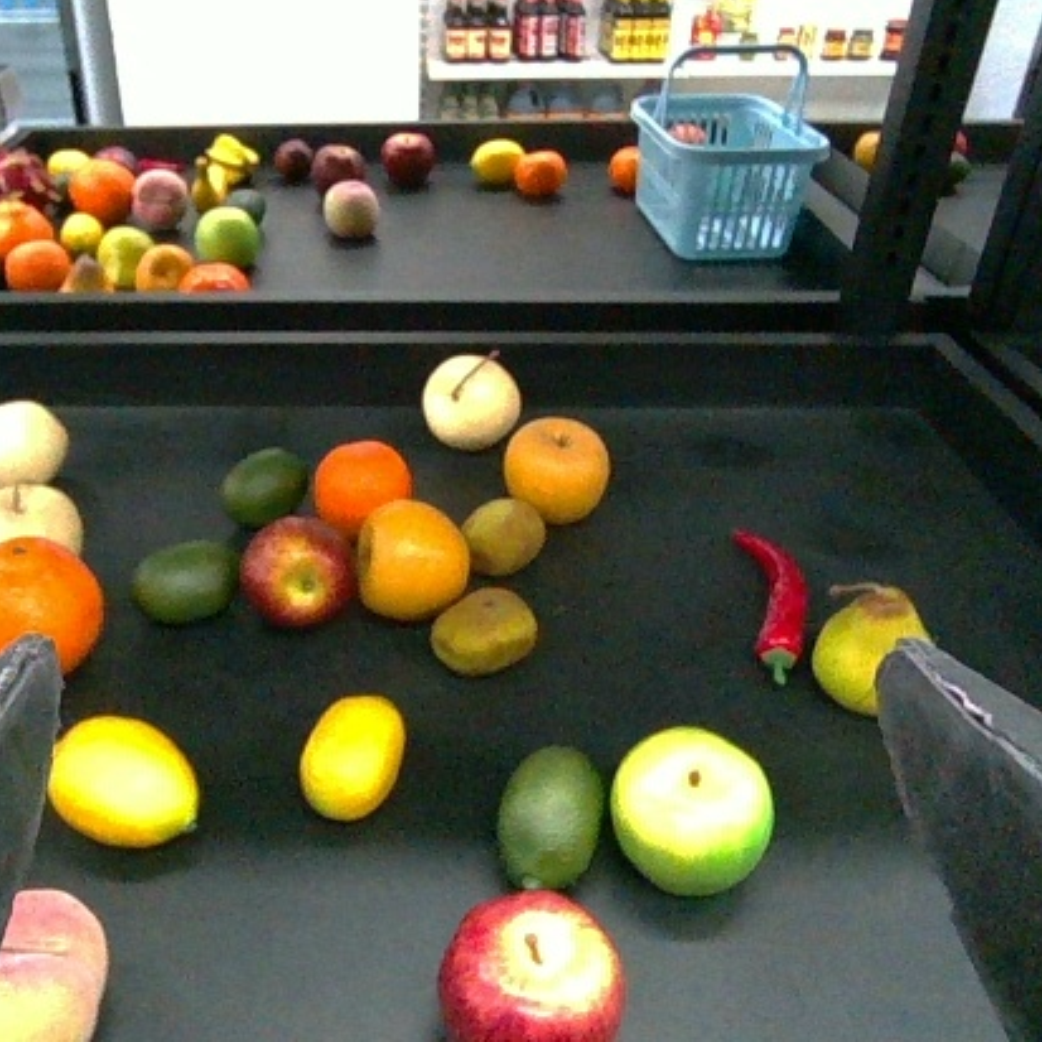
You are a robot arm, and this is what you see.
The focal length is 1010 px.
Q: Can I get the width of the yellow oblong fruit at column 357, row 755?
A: Around 57 mm
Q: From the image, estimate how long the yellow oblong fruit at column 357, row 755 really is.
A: Around 80 mm
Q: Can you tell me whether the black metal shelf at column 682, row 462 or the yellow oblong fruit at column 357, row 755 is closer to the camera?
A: The yellow oblong fruit
